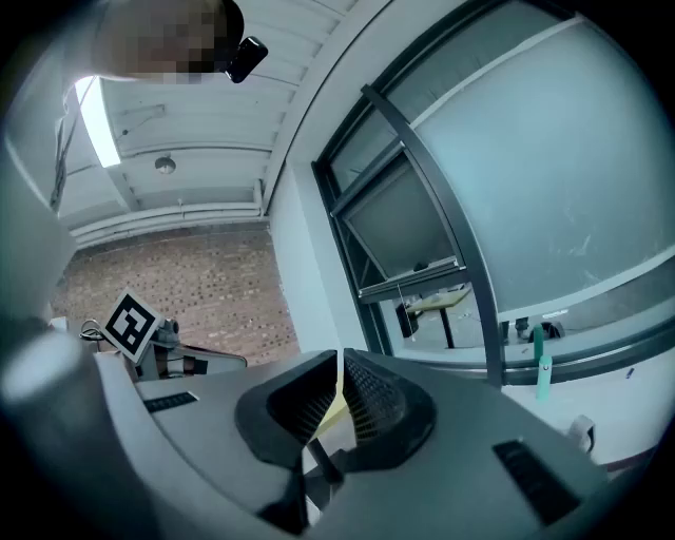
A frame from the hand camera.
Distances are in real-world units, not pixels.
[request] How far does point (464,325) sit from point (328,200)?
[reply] 2.16 meters
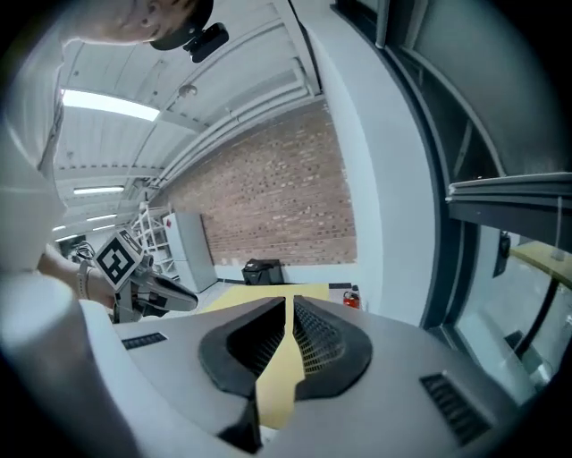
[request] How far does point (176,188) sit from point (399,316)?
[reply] 4.44 meters
